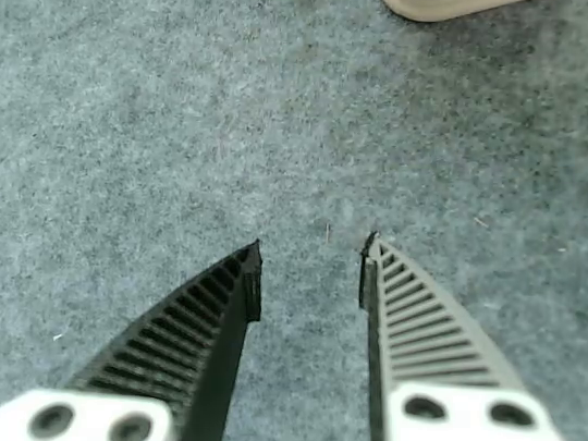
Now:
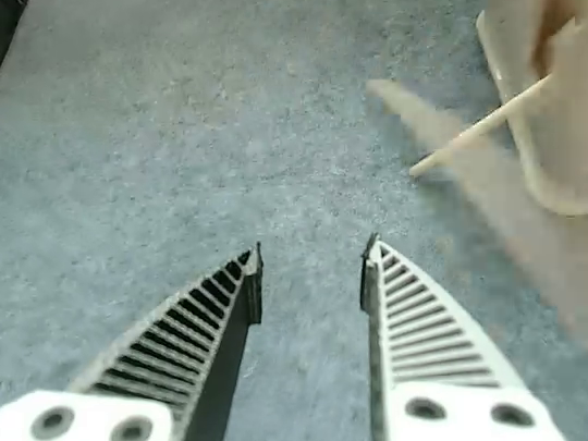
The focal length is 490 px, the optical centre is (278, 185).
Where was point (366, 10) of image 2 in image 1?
out of view
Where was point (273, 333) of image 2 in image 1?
[89, 295]
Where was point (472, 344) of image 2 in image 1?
on the gripper
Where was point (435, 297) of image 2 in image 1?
on the gripper
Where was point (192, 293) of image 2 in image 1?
on the gripper
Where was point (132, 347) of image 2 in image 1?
on the gripper
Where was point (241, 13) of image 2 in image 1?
out of view
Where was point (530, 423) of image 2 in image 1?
on the gripper
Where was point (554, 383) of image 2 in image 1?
[497, 308]
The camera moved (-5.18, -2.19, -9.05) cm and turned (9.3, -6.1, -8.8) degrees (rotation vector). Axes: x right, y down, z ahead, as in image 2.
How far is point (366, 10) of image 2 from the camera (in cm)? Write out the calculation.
Same point in image 1: out of view, so can't triangulate
Estimated depth ≈ 31.9 cm
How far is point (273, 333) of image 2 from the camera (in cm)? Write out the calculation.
Same point in image 1: (89, 295)
Lens distortion: small
Without the rotation = (89, 295) rotated by (-9.3, 6.1, 8.8) degrees = (119, 349)
Shift in x = 119 − 273 = -154 px
Pixels from centre = 119 − 278 = -159 px
Depth = (focal length × move right − pixels from centre × move ahead) ÷ shift = (490 × (-5.18) − (-159) × (-9.05)) ÷ (-154) = (-2538.2 − 1438.95) ÷ (-154) = -3977.15 ÷ (-154) = 25.8 cm
